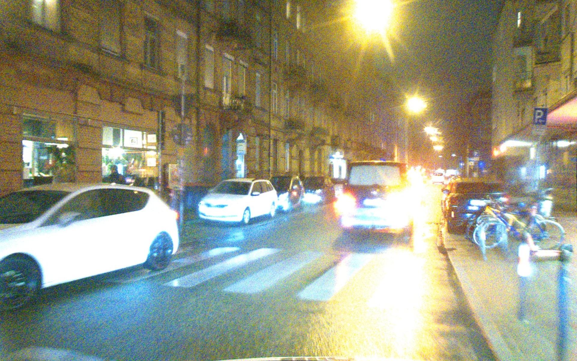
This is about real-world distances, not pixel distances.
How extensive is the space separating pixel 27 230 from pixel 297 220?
460 inches

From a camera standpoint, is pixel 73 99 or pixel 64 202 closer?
pixel 64 202

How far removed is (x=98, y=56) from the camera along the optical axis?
1598 cm

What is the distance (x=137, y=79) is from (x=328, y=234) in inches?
391

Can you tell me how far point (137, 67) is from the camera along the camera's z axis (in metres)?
18.0

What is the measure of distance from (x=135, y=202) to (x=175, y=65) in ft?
46.2

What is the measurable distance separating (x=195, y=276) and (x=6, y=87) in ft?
28.8

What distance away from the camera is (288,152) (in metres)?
35.8

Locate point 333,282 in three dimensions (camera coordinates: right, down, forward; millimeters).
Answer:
(575, 1432, 6934)

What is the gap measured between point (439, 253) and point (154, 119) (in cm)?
1313

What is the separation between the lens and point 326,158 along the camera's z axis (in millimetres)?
45494

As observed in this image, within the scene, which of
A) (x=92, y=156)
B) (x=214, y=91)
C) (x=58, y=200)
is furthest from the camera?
(x=214, y=91)

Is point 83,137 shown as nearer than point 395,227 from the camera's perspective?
No

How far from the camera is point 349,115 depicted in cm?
5327

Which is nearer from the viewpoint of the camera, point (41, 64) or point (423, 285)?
point (423, 285)

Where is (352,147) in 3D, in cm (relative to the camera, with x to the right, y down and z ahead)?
(651, -318, 5340)

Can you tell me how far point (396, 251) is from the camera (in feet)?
33.0

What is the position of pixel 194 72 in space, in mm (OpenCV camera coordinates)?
(-4466, -4514, 21956)

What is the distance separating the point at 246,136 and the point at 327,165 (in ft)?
61.3

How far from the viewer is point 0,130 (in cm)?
1243

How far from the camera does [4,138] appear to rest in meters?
12.4

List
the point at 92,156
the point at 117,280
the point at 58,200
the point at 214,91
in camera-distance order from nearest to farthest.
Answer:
the point at 58,200 → the point at 117,280 → the point at 92,156 → the point at 214,91

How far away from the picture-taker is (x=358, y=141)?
6254 centimetres
